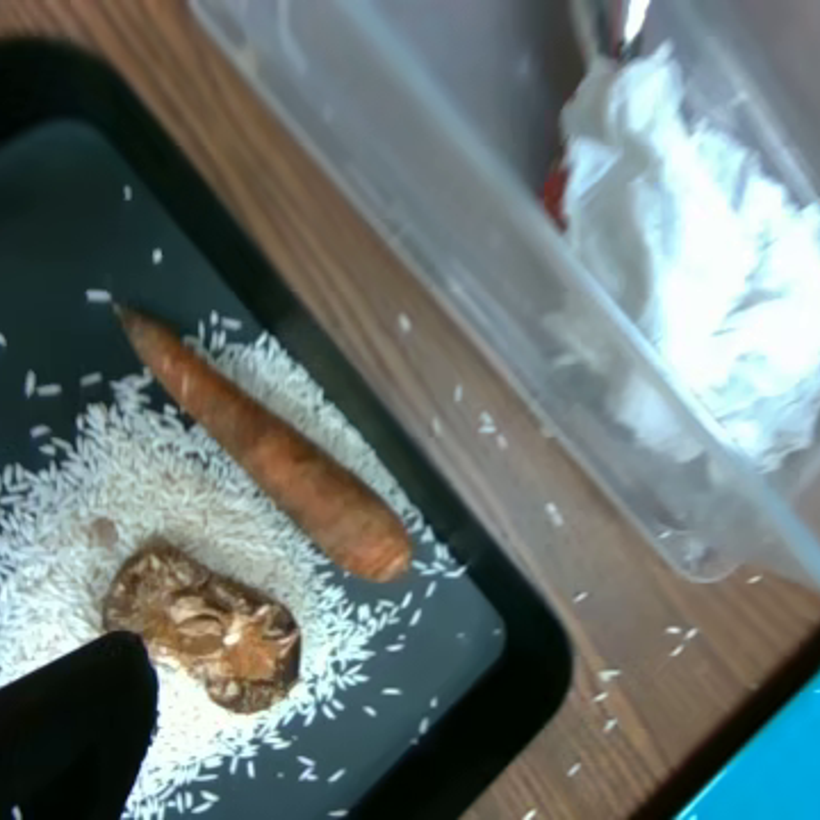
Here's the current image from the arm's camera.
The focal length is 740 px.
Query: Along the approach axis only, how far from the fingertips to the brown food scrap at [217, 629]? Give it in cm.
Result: ~11.1 cm
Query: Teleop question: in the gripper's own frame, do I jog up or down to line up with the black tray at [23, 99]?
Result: Up
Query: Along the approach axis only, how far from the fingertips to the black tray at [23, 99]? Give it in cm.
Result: ~17.6 cm
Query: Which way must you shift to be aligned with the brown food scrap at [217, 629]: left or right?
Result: Left
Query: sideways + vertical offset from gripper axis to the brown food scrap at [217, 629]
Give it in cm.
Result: 9.4 cm left / 9.5 cm down
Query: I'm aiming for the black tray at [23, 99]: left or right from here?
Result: Left
